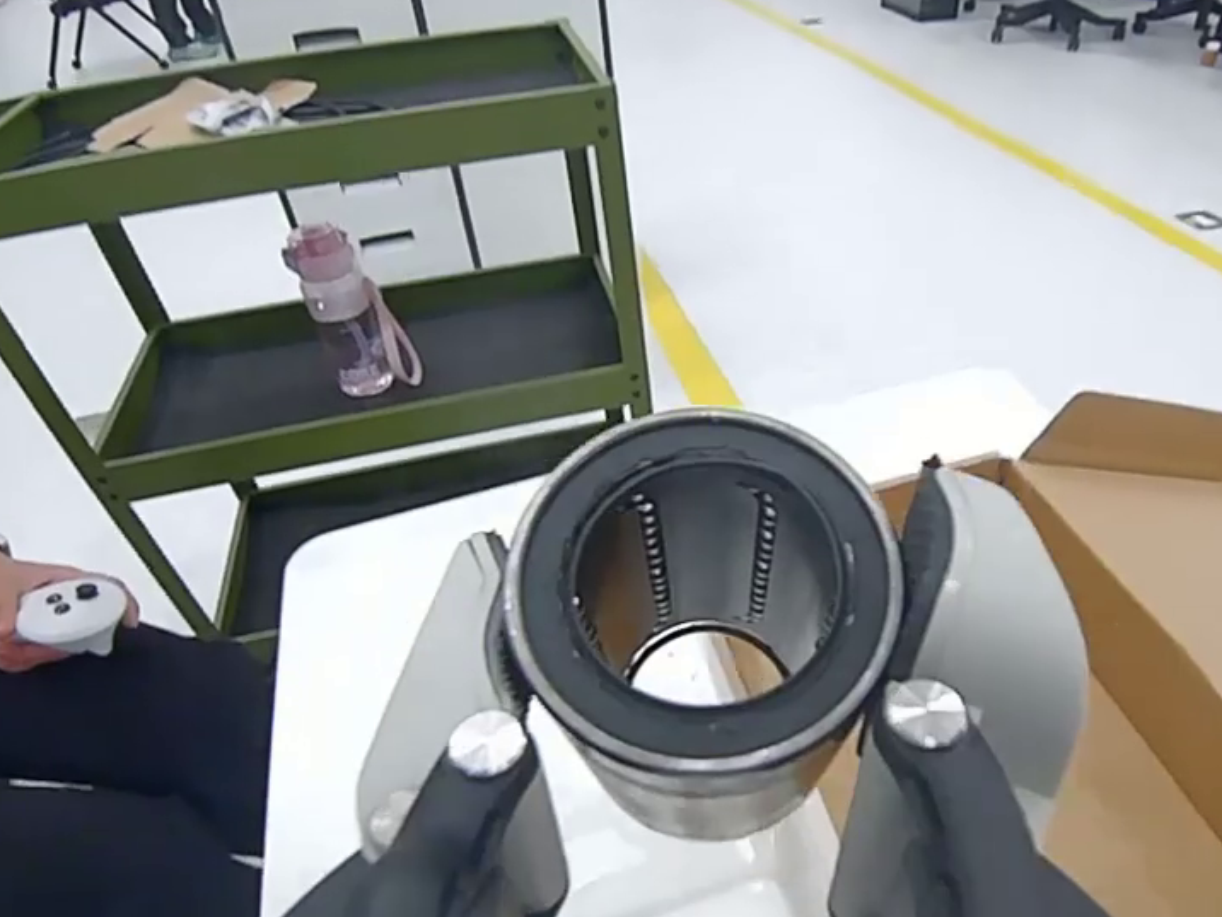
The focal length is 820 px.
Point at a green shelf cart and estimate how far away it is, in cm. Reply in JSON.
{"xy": [236, 397], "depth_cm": 105.9}
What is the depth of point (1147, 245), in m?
2.001
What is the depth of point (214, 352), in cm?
114.1
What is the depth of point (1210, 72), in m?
2.976
